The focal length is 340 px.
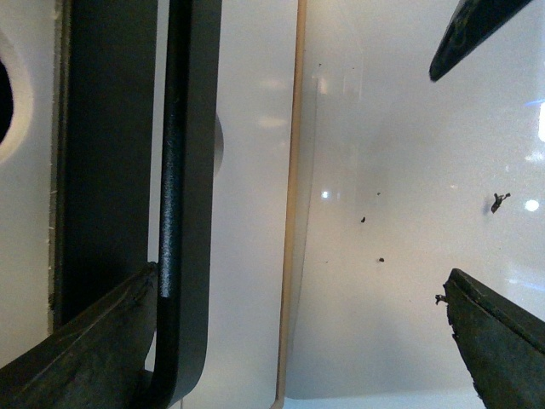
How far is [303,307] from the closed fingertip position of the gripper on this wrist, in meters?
0.152

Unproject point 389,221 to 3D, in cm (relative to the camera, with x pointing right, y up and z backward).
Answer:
(7.6, -0.8, -22.0)

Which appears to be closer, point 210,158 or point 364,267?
point 210,158

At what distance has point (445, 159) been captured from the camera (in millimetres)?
206

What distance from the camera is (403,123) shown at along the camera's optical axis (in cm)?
21.6

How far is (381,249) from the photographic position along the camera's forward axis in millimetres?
222

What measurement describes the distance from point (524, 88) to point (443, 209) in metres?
0.079

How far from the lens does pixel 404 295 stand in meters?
0.215

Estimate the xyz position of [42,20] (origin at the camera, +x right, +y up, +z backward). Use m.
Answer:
(-0.056, 0.046, -0.081)

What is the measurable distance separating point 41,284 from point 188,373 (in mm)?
43

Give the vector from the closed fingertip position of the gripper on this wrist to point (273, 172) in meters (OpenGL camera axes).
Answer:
(-0.008, 0.044, -0.107)

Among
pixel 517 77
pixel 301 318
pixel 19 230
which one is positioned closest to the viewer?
pixel 19 230

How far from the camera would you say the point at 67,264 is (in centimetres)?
8.3

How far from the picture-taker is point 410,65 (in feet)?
0.703

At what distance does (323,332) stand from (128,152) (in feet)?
0.634

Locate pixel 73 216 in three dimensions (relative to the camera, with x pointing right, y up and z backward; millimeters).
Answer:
(-49, -2, -83)

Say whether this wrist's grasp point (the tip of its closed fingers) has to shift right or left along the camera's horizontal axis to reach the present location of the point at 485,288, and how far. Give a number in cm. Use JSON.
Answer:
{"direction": "right", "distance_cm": 4.7}

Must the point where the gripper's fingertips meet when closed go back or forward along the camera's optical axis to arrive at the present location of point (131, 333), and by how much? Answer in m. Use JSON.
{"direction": "back", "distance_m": 0.021}

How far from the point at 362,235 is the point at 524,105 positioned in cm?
11.8

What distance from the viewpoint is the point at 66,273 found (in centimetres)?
8.3

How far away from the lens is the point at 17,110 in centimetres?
7.9

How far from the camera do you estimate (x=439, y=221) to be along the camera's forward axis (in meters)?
0.207

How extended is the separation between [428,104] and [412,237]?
83 millimetres

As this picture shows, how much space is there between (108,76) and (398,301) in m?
0.202

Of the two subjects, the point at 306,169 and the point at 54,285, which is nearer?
the point at 54,285

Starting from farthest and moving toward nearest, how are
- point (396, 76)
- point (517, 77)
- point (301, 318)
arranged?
point (301, 318) > point (396, 76) > point (517, 77)

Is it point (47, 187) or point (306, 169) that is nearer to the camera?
point (47, 187)
